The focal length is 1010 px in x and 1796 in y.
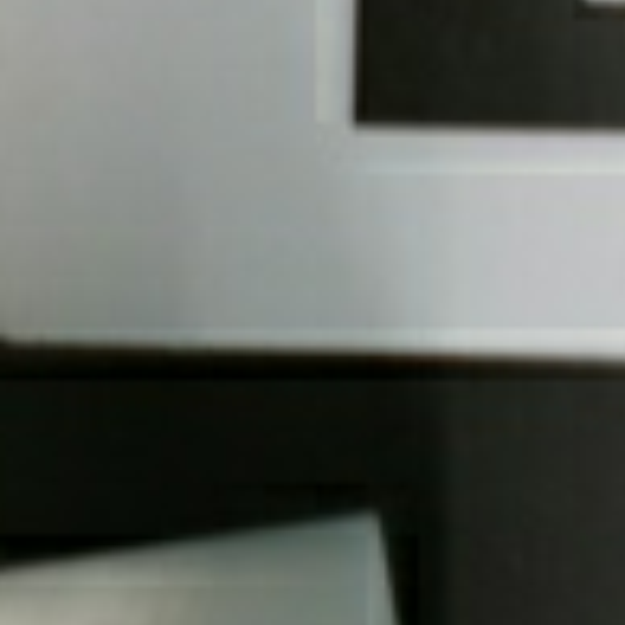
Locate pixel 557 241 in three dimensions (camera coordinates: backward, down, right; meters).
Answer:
(-0.086, -0.003, 0.021)

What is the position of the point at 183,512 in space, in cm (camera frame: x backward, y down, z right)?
(-8.9, 1.0, -1.1)

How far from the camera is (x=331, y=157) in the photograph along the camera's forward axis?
84 mm

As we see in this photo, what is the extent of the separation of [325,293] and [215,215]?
0.39 inches

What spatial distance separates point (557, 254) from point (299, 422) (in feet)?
0.076

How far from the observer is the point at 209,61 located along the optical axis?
0.271 ft

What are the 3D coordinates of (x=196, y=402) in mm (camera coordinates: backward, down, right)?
(-88, 4, -10)

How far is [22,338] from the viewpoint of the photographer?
86 millimetres

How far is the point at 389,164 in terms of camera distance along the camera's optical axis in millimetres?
85

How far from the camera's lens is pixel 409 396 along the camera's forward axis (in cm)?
8.8

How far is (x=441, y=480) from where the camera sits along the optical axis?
0.090 metres

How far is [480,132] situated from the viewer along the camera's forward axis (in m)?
0.084

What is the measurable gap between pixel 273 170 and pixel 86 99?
0.051ft

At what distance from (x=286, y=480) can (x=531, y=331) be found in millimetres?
22

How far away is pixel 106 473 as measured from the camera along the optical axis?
0.088m

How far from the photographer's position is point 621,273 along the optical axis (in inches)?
3.43
